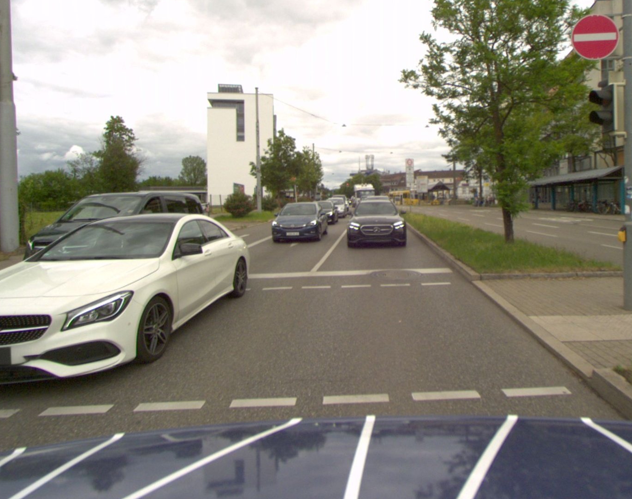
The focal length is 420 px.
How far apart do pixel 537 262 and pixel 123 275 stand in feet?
23.5

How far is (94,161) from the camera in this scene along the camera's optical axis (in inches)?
2492

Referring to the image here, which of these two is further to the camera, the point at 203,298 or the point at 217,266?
the point at 217,266

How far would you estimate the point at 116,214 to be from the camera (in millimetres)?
10586

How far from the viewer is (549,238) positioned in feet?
50.5

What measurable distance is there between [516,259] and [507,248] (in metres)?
1.24

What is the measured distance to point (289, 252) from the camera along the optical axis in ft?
44.7

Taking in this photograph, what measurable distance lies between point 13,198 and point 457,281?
473 inches

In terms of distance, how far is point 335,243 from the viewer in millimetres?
15432

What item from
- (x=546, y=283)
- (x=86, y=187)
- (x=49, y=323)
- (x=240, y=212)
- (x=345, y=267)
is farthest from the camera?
(x=86, y=187)

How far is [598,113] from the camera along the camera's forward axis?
4717 millimetres

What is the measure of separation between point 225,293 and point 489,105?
8.74m

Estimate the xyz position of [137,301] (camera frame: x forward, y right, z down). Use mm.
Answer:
(4285, -1628, 464)

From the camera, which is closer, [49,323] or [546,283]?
[49,323]

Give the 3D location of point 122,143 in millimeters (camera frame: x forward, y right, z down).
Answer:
(64723, -27752, -15719)

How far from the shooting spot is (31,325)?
3760 mm

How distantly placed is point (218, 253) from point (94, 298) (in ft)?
7.53

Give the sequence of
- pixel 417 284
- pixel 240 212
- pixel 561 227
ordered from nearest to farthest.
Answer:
1. pixel 417 284
2. pixel 561 227
3. pixel 240 212

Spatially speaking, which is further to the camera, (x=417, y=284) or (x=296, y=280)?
(x=296, y=280)

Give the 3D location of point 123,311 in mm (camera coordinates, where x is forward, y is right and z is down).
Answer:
(4137, -1689, 531)

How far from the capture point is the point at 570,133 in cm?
3565

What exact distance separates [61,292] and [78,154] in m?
66.5

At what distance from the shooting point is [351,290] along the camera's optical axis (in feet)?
25.4
